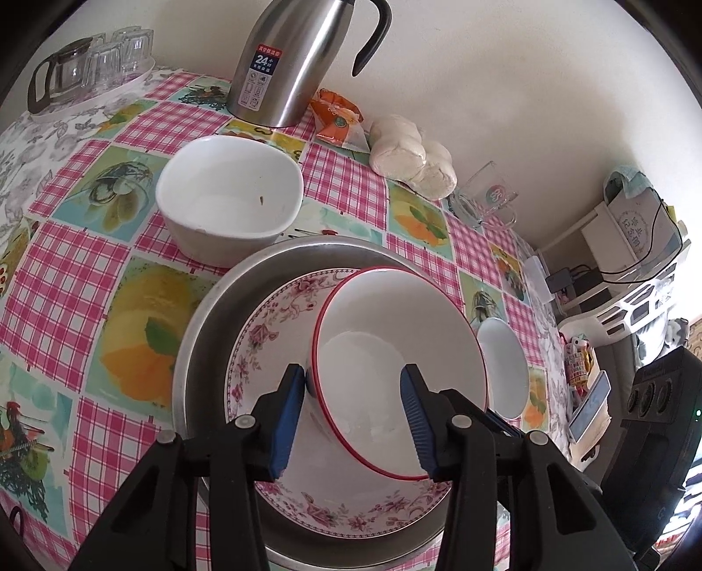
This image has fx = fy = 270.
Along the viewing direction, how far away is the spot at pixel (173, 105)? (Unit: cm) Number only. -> 24.5
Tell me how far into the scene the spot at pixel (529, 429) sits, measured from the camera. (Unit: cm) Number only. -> 31.1
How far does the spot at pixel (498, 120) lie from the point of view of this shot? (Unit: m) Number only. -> 0.399
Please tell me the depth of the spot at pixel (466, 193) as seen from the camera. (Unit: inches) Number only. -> 16.9
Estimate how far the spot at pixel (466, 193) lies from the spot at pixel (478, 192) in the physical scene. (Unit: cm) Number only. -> 2.5
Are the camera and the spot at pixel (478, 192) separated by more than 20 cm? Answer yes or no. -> yes
